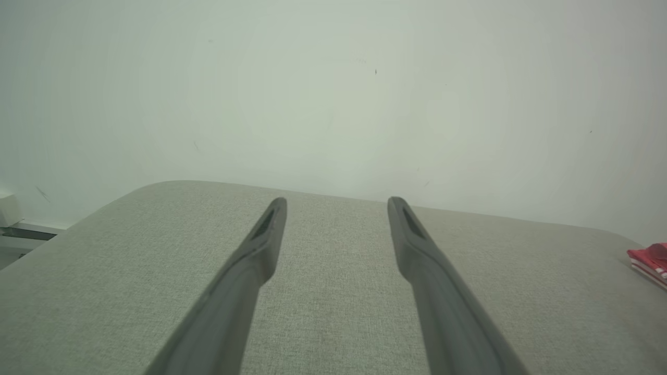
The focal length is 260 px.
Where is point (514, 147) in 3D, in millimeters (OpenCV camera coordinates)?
(447, -125, 603)

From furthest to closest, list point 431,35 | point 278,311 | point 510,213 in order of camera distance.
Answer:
point 510,213 > point 431,35 > point 278,311

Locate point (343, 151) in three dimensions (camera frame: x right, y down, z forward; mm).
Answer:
(24, -113, 611)

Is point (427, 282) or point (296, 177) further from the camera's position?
point (296, 177)

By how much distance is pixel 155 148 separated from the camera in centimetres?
60.2

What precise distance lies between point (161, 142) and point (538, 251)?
2.628 ft

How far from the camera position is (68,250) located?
278mm

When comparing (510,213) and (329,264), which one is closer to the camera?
(329,264)

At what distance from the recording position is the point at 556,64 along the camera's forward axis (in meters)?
0.521

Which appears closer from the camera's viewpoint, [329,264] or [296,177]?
[329,264]

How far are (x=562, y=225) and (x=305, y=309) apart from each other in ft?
1.910

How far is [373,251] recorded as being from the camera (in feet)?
1.060

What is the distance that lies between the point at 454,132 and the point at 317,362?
1.881ft

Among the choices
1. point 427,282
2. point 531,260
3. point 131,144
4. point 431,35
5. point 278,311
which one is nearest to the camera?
point 427,282

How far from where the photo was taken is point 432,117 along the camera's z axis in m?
0.575

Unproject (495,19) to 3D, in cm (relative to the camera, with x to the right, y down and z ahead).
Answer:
(33.3, -36.6, 49.0)

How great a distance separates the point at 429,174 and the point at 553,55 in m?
0.363

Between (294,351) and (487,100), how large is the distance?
0.630 metres

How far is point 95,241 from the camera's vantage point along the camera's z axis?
0.295 meters

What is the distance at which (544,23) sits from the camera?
1.605ft

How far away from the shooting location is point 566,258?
14.69 inches

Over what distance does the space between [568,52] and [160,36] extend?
0.875 m

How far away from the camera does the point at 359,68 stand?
1.747ft
